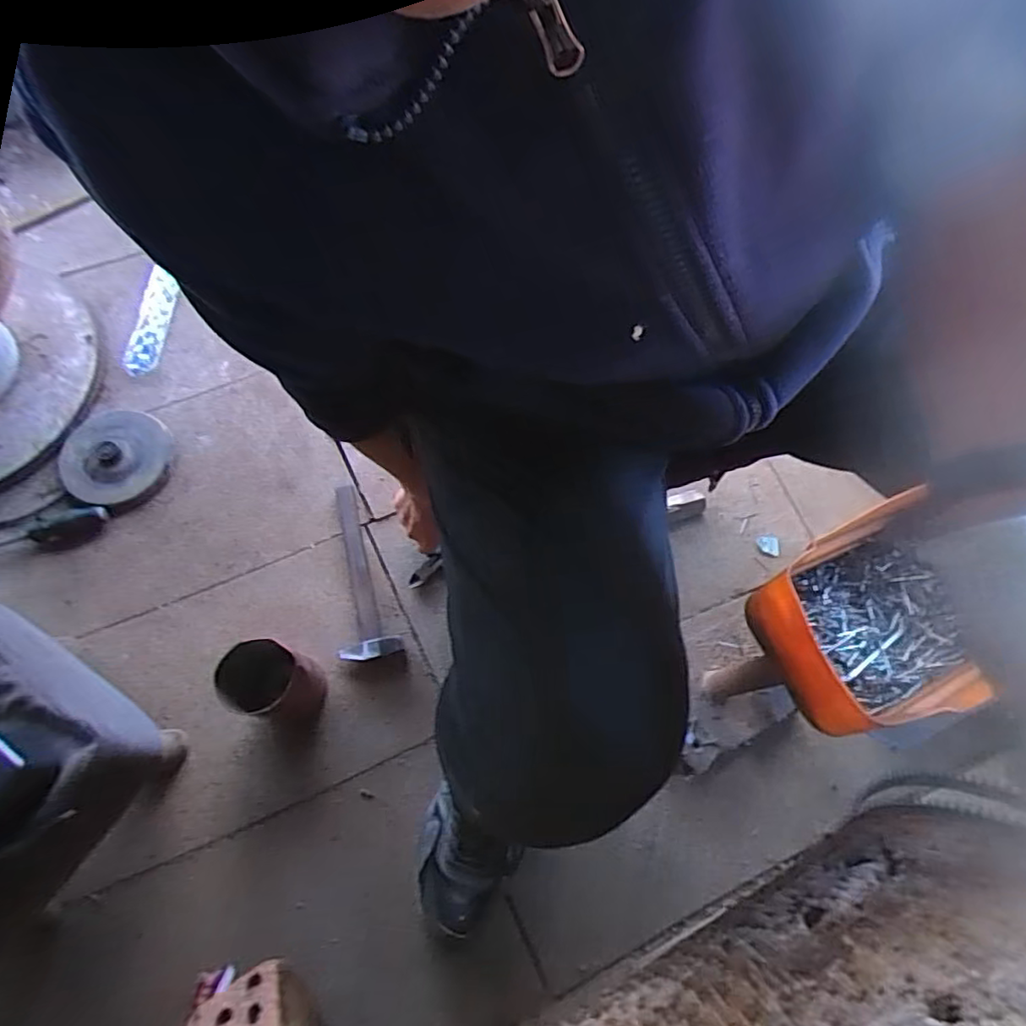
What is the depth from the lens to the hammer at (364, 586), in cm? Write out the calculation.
Edge pixels: (337, 487), (390, 657)
Actual size parallel to the image plane ≈ 24.5 cm
Size in pixels = √((390 - 337)² + (657 - 487)²) = 178 px
Focal length ≈ 610 px
Distance from the camera = focal length × actual size / size in pixels = 610 × 24.5 / 178 = 84.0 cm
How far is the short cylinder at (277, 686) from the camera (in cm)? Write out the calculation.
Edge pixels: (213, 680), (327, 680)
Actual size parallel to the image plane ≈ 13.4 cm
Size in pixels = 327 - 213 = 114 px
Distance from the camera = focal length × actual size / size in pixels = 610 × 13.4 / 114 = 71.7 cm
